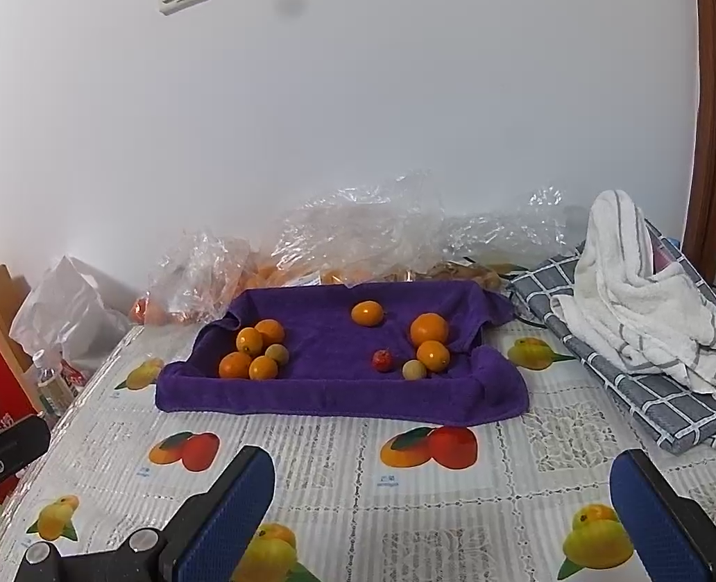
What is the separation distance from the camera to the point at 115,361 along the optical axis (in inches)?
22.31

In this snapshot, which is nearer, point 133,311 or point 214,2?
point 214,2

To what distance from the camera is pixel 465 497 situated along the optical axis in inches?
11.43

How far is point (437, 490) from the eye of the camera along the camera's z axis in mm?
302

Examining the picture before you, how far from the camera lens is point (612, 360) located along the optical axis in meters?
0.357

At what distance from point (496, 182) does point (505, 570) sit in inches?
20.60

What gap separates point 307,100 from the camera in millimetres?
588

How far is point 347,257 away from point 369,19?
34.8cm

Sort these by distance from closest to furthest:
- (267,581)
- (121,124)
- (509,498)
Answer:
(267,581)
(509,498)
(121,124)

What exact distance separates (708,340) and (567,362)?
156 mm

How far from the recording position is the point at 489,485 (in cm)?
29.5

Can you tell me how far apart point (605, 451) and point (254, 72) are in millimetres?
656

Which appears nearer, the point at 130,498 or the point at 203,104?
the point at 130,498

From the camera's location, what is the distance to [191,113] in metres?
0.617

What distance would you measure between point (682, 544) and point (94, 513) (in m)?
0.448

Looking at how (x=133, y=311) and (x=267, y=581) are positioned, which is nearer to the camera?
(x=267, y=581)

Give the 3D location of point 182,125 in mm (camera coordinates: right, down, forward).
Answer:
(-299, -272, 628)

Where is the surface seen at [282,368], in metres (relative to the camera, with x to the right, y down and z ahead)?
(-0.088, 0.086, 0.478)

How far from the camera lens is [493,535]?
254mm

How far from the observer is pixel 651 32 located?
0.440m

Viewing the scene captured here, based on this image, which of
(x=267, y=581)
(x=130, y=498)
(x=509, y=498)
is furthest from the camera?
(x=130, y=498)

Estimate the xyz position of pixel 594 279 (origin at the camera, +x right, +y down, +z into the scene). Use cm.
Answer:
(28.3, -1.9, 46.1)

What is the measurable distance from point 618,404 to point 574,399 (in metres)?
0.045
